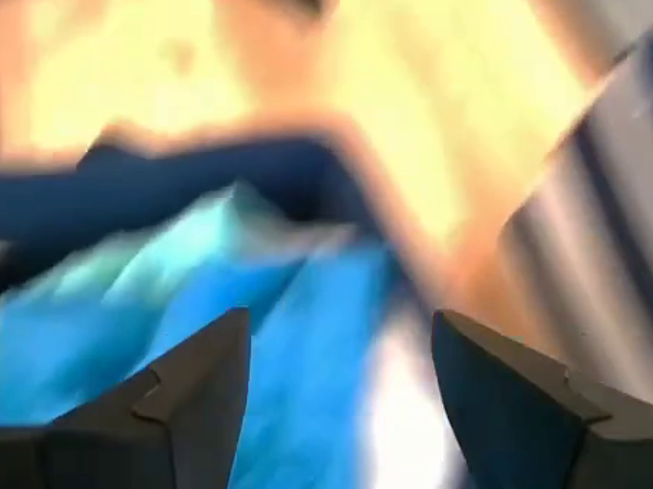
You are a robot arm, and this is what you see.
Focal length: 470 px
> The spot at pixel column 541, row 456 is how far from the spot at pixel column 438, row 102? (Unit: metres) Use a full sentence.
The distance separating the spot at pixel column 438, row 102 and the spot at pixel column 541, row 456 is roughly 0.527 metres.
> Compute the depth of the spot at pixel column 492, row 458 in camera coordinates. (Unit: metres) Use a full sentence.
From the viewpoint of this photo, the spot at pixel column 492, row 458 is 0.084 metres away.
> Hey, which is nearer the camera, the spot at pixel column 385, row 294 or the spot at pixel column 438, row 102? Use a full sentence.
From the camera's viewpoint, the closer of the spot at pixel column 385, row 294 and the spot at pixel column 438, row 102 is the spot at pixel column 385, row 294.
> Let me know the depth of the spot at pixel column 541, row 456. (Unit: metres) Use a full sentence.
From the viewpoint of this photo, the spot at pixel column 541, row 456 is 0.069 metres away.
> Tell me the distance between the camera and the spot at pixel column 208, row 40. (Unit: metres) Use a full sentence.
From the viewpoint of this photo, the spot at pixel column 208, row 40 is 0.561 metres away.
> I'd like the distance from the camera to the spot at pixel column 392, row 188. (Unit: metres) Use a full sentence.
The camera is separated from the spot at pixel column 392, row 188 by 0.512 metres.
